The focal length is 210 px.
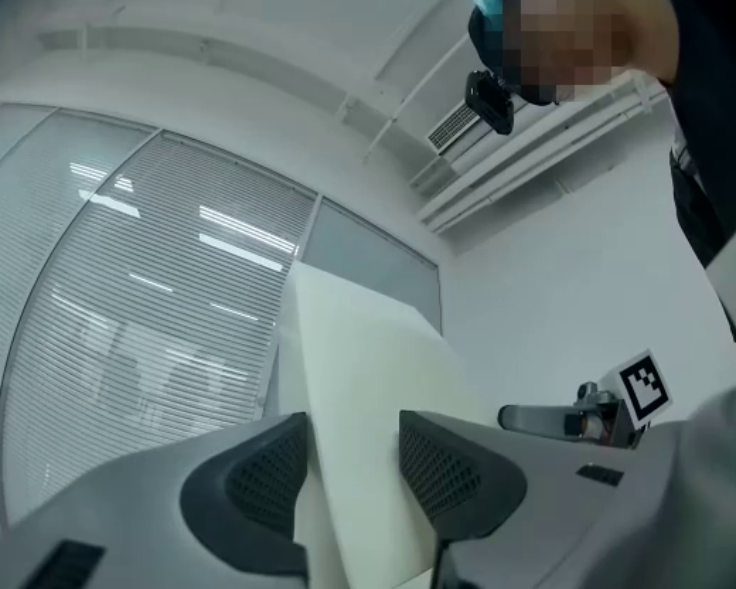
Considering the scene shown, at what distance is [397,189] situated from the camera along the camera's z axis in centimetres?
206.9

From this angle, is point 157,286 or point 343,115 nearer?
point 157,286

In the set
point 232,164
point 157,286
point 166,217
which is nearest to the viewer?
point 157,286

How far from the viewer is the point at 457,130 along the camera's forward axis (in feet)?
4.744

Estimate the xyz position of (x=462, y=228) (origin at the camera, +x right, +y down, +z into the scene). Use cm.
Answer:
(103.0, -72.8, 223.3)

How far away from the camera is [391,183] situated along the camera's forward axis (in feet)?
6.720

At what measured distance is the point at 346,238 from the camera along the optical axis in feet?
4.522

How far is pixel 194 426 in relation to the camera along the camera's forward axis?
0.549m

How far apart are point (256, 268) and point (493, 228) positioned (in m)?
2.022

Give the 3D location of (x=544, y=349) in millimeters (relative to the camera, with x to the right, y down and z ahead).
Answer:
(1066, 308, 1072)

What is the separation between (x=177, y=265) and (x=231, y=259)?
24.1cm

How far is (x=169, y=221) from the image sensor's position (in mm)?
752

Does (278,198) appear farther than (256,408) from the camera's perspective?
Yes

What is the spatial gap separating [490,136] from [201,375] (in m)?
2.449

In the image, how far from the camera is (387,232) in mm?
1632

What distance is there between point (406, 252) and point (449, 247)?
2.529 feet

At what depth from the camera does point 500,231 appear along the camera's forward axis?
1791 mm

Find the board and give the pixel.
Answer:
(360, 381)
